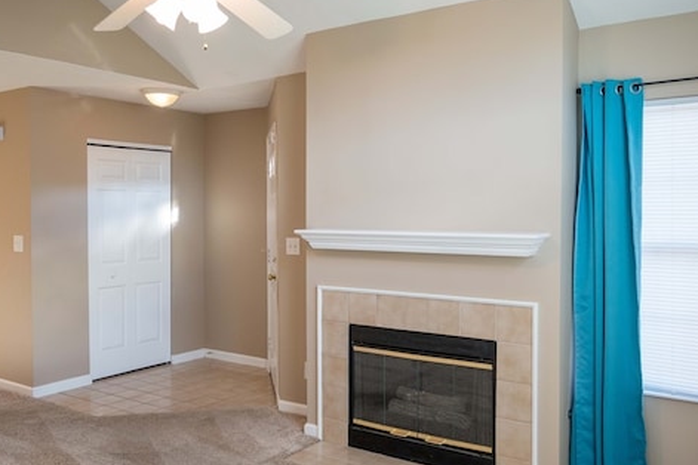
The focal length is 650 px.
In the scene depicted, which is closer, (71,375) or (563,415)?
(563,415)

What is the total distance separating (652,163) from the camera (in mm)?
3284

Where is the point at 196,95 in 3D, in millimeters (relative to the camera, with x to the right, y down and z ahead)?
(-1220, -1095, 5163)

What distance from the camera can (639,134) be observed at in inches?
127

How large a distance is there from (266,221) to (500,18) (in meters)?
3.08

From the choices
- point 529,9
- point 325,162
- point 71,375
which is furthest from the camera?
point 71,375

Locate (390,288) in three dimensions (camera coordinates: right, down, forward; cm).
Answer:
(23, 31, 367)

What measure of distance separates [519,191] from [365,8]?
4.39 feet

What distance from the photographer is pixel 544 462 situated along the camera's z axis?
127 inches

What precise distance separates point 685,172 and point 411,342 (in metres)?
1.64

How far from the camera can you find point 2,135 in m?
4.98

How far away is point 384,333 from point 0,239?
3273 millimetres

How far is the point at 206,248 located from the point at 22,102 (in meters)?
2.08

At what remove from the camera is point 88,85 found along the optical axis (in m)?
4.69

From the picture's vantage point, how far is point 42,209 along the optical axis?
16.1 ft

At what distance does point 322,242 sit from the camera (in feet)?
12.4

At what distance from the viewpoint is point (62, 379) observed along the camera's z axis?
5058 mm

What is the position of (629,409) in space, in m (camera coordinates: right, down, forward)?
(1.39, 0.88, 3.27)

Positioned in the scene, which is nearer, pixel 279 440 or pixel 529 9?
pixel 529 9

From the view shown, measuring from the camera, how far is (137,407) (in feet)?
15.1

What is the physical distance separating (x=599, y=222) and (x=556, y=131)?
53 cm

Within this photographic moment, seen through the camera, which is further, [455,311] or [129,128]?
[129,128]

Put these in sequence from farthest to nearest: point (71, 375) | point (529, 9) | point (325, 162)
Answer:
point (71, 375) > point (325, 162) > point (529, 9)
